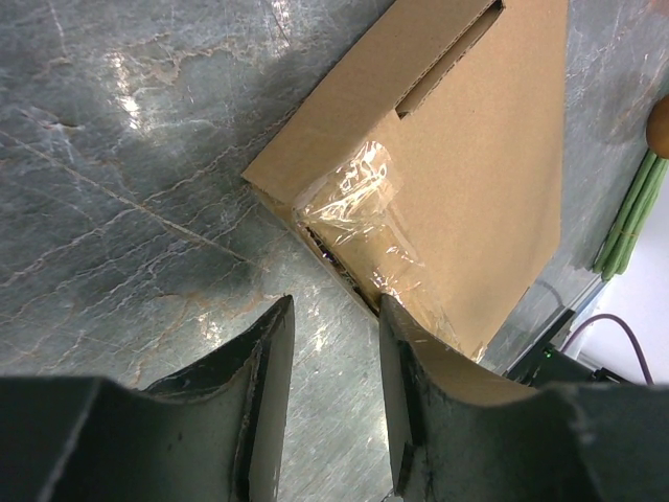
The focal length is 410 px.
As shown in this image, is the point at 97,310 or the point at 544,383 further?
the point at 544,383

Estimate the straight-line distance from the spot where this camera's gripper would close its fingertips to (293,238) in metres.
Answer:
0.029

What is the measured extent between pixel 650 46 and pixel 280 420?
414mm

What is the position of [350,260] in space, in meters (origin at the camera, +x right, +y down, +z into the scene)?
(0.003, 0.003, 0.129)

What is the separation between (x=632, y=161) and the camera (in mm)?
466

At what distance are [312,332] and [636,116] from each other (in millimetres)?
402

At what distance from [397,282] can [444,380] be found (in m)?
0.077

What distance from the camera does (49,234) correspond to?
0.318ft

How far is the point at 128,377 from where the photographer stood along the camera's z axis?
0.129 m

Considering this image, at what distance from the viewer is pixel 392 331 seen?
109 millimetres

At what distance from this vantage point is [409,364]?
0.285ft

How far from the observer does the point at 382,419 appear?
11.26 inches

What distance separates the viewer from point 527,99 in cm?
15.7

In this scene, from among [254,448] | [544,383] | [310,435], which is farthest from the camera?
[544,383]

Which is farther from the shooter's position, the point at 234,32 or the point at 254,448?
the point at 234,32

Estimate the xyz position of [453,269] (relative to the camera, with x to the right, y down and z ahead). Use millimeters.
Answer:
(49, 8, 178)

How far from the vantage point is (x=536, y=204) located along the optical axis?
0.715 feet

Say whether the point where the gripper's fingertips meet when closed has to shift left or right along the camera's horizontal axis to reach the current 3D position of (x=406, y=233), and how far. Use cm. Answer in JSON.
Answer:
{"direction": "right", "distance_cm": 2.5}

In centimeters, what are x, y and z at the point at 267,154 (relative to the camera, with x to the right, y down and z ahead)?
(-2.2, -3.0, 12.4)

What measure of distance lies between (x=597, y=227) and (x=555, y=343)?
0.170 m

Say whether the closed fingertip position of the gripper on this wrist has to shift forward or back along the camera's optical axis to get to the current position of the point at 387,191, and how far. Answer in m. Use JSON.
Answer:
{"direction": "back", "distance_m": 0.024}

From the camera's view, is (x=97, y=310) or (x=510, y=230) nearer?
(x=97, y=310)

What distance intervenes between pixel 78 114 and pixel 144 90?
1.6 centimetres

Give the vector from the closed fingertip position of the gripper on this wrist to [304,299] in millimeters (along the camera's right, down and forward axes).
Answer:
(-13, 1, 23)

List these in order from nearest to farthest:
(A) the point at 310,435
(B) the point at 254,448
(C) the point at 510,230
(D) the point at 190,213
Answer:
(B) the point at 254,448
(D) the point at 190,213
(C) the point at 510,230
(A) the point at 310,435

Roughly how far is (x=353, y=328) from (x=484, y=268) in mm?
72

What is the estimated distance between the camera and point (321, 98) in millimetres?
125
